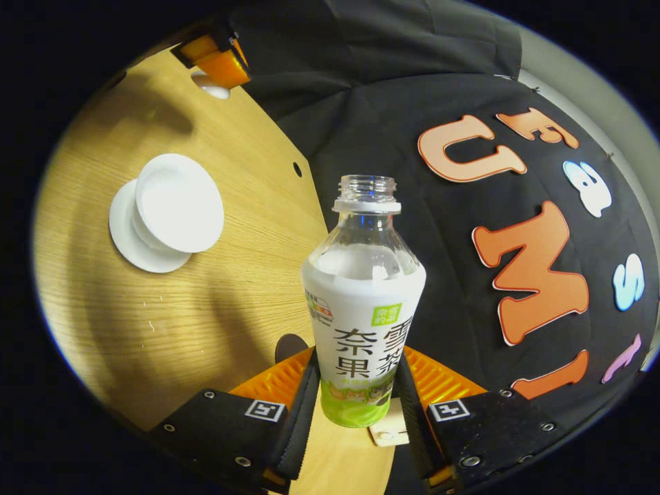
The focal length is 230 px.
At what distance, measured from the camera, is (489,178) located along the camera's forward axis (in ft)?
1.25

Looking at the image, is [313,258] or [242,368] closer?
[313,258]

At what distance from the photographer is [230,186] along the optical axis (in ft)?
0.86

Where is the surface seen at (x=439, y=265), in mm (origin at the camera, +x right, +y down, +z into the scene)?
(214, 39, 392)

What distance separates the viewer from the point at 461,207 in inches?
15.58

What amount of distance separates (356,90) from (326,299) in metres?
0.81

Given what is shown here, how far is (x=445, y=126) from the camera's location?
47.2 cm

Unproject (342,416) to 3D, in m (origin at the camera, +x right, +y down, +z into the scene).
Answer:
(0.004, 0.122, 0.100)

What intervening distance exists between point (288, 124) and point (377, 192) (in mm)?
790

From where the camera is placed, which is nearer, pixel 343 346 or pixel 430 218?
pixel 343 346

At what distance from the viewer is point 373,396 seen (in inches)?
3.61

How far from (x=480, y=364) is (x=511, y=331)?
0.10 m

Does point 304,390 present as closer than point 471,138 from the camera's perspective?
Yes

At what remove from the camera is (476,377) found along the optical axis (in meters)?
0.30

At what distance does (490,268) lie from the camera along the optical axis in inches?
13.40

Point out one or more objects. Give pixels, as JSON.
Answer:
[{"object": "uncapped water bottle", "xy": [363, 303]}, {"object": "teacup", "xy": [179, 202]}]

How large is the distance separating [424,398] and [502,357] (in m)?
0.41

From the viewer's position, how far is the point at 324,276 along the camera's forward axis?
7.6 centimetres
